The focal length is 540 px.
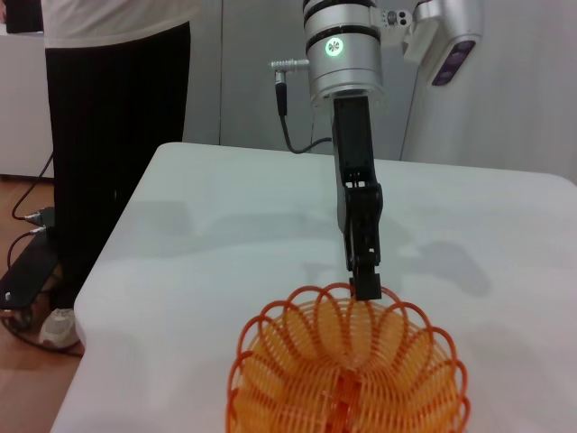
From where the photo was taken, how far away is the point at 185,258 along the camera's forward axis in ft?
1.682

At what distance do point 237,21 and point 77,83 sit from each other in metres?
0.753

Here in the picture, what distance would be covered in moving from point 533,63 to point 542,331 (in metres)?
0.745

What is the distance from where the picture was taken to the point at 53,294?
1518 mm

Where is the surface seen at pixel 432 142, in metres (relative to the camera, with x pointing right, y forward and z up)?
(0.411, 1.634, 0.228)

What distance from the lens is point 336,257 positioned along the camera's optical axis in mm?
547

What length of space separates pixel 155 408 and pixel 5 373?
3.787ft

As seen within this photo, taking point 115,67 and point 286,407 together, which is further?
point 115,67

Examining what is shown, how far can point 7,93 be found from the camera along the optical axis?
1928mm

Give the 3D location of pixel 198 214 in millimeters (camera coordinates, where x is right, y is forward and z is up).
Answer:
(-104, 592, 5)

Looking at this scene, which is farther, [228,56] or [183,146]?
[228,56]

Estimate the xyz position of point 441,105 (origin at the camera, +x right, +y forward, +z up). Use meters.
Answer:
(0.416, 1.555, 0.319)

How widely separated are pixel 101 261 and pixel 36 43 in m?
1.606

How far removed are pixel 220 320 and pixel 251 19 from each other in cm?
150.6

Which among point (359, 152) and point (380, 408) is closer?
point (380, 408)

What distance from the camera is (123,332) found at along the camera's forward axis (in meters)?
0.415

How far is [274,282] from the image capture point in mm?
495

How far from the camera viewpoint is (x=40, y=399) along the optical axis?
126.3 centimetres

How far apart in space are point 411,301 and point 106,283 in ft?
0.877

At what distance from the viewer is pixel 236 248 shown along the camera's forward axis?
540 mm

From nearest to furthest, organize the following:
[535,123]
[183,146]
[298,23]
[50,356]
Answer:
[183,146]
[535,123]
[50,356]
[298,23]

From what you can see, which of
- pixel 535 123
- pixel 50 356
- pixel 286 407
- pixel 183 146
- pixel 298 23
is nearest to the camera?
pixel 286 407

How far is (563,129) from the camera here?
3.166 feet
